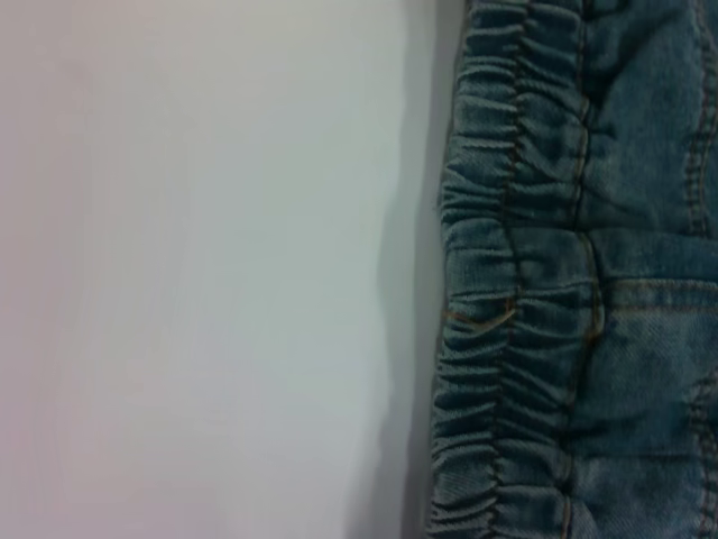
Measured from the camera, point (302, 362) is 17.9 cm away.
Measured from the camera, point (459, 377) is 19.4 cm away.
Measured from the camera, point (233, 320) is 17.3 cm away.
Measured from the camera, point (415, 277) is 19.4 cm away.
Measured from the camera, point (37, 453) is 15.4 cm away.
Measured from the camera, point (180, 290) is 16.8 cm away.
